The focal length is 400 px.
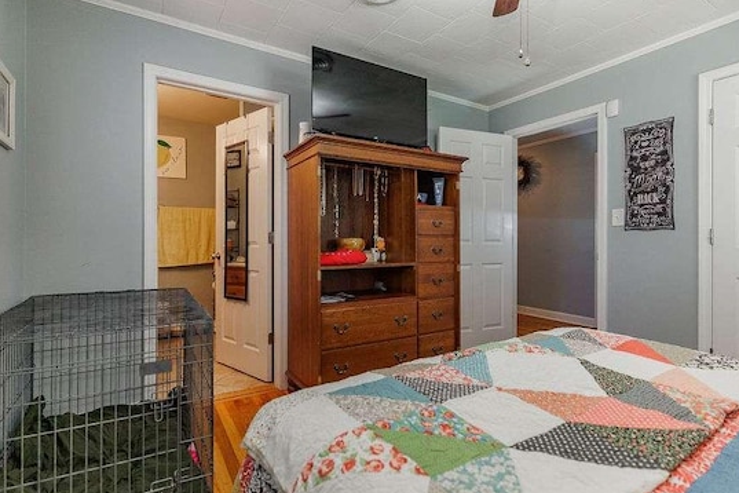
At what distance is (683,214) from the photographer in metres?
2.73

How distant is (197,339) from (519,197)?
17.0 ft

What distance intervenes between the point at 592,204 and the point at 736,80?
259 centimetres

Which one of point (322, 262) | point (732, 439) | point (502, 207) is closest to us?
point (732, 439)

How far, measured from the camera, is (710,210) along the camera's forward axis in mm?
2599

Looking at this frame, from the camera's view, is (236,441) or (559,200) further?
(559,200)

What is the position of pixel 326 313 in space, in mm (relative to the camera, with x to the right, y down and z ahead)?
(-261, 404, 2407)

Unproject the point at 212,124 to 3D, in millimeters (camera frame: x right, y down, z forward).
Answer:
(-1941, -1504, 4881)

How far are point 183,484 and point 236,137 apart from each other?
2.57 metres

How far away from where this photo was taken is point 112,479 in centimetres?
160

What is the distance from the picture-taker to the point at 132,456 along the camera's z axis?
175 cm

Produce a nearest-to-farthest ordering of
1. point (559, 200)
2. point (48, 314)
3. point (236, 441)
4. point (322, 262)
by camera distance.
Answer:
point (48, 314) → point (236, 441) → point (322, 262) → point (559, 200)

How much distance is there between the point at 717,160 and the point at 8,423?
416cm

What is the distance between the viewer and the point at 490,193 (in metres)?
3.70

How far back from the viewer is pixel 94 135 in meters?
2.32

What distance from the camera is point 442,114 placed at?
379cm

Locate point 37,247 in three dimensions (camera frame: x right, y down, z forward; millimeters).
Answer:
(-1819, 3, 2158)

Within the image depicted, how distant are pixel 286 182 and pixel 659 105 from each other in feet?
8.94

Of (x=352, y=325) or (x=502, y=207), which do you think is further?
(x=502, y=207)

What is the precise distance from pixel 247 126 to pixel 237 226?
828 mm

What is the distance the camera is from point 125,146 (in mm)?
2401

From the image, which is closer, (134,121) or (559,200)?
(134,121)

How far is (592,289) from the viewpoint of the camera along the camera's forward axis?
16.2 ft
